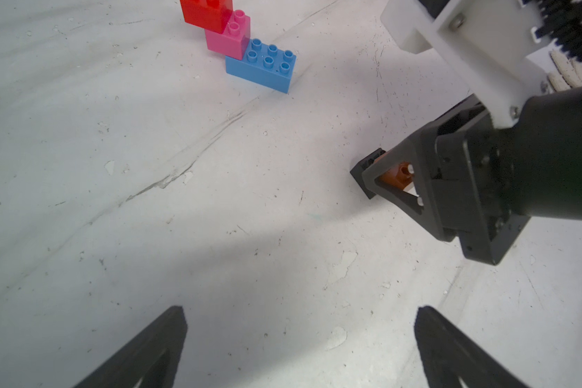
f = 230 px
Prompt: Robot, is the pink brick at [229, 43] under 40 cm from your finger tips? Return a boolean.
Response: true

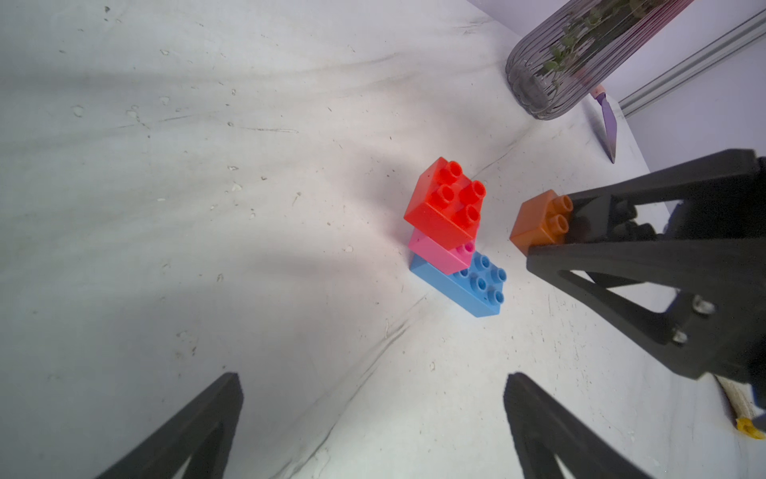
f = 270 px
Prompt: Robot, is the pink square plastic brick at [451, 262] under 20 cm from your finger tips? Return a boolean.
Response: true

